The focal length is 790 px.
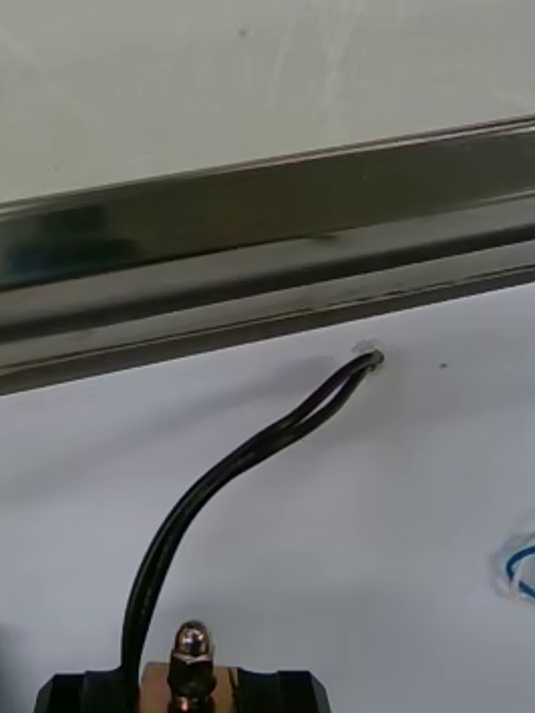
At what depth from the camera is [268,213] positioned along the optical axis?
111 mm

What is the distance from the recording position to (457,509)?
0.498ft

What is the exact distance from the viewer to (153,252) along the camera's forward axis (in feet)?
0.352

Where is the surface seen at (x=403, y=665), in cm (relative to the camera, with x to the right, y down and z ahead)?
(2.5, 5.7, 15.0)

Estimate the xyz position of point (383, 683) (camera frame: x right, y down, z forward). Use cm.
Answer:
(2.1, 6.0, 15.0)

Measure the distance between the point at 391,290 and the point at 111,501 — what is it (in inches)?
2.44

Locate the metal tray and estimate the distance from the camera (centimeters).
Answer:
[226, 227], 11.0 centimeters

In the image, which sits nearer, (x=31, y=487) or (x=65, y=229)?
(x=65, y=229)

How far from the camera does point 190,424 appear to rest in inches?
5.43

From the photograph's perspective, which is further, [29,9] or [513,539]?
[513,539]

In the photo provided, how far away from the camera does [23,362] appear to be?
0.128m

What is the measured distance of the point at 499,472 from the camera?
15.4cm

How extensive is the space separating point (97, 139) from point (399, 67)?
5.8cm

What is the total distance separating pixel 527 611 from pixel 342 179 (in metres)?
0.093

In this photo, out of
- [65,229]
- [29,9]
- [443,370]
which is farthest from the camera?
[443,370]

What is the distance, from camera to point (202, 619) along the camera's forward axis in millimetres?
140

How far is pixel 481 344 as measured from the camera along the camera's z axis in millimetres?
152

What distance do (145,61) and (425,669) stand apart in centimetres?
12.2
